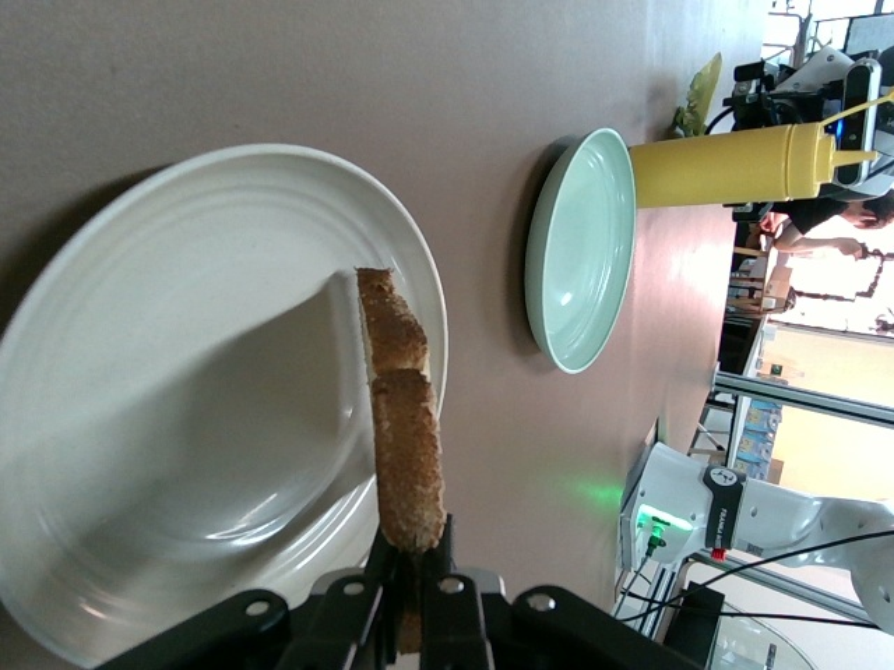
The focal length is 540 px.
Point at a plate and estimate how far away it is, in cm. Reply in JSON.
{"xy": [579, 258], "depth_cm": 48.0}
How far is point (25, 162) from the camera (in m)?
0.148
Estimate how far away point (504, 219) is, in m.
0.373
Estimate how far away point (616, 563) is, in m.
0.873
